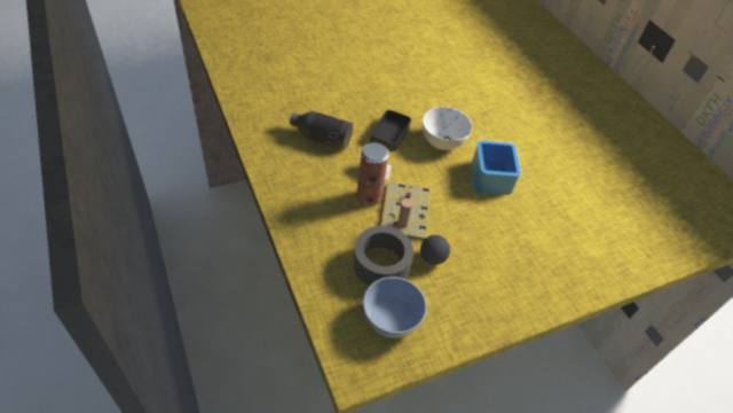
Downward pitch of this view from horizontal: 50°
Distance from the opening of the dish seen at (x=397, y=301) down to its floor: 0.04 m
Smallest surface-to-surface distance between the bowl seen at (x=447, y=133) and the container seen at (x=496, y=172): 0.03 m
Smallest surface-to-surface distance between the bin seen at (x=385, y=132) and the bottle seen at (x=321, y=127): 0.04 m
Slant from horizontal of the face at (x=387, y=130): 1°
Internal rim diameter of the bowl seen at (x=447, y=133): 0.11 m
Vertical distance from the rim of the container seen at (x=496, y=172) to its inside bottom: 0.05 m
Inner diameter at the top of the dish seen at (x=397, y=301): 0.10 m
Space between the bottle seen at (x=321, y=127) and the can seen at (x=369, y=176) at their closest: 0.11 m
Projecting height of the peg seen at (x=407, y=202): 0.07 m
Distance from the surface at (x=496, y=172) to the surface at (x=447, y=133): 0.19 m
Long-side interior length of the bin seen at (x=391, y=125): 0.10 m
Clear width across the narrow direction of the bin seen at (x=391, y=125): 0.06 m
